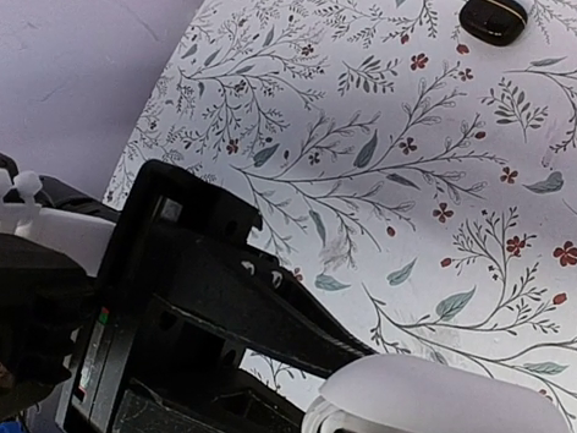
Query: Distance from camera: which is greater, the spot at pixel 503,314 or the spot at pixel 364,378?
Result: the spot at pixel 503,314
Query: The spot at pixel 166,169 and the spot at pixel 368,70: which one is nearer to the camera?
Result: the spot at pixel 166,169
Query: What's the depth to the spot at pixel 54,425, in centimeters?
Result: 55.4 cm
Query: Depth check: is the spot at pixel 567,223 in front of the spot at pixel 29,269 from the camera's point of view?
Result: nope
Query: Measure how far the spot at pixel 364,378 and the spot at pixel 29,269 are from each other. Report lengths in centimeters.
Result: 7.1 cm
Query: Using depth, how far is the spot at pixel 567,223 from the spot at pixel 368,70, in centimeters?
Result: 21.5 cm
